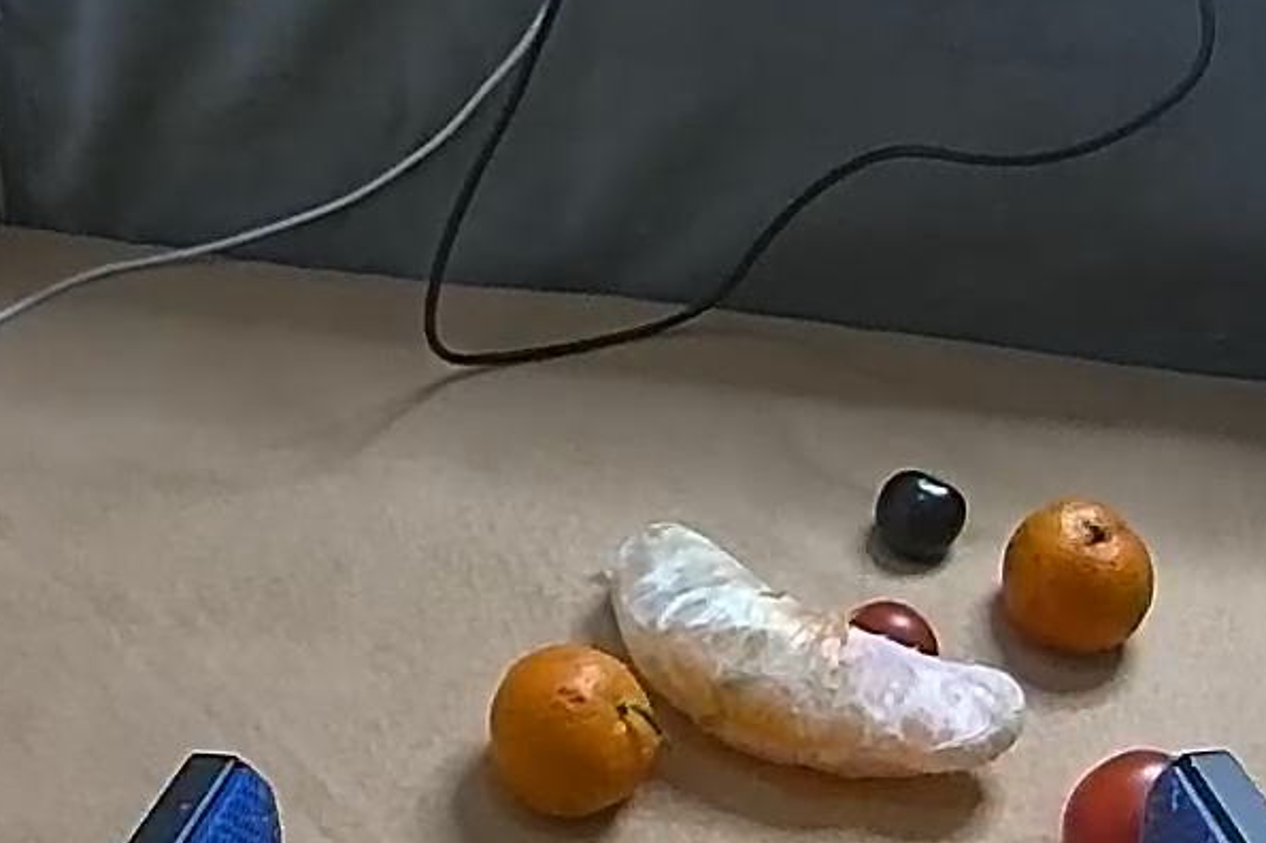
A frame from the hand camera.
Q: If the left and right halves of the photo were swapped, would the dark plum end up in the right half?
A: no
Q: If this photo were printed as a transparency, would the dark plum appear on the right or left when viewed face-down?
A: left
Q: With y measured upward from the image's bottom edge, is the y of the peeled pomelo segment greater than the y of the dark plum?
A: no
